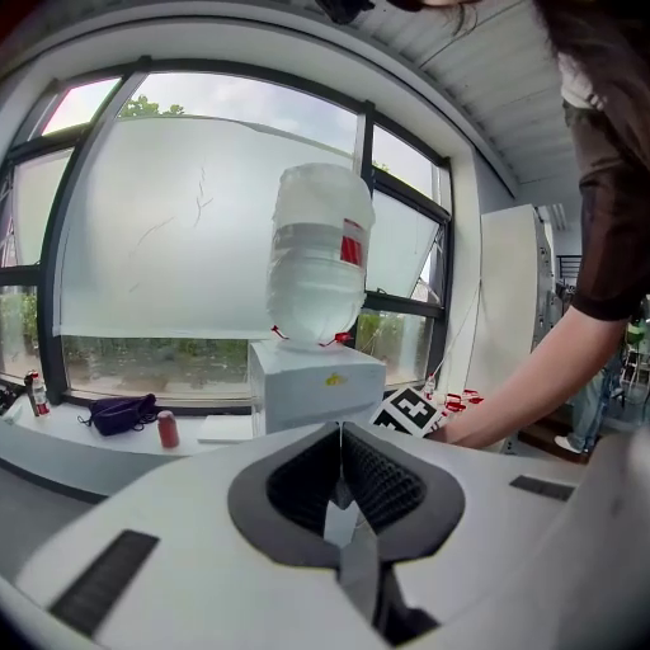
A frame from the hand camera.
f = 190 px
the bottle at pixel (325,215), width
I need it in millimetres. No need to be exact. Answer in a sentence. Width-wise, the bottle at pixel (325,215) comes in at 228 mm.
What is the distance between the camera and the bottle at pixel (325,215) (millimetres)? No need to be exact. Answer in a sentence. Judging by eye, the bottle at pixel (325,215) is 387 mm from the camera.
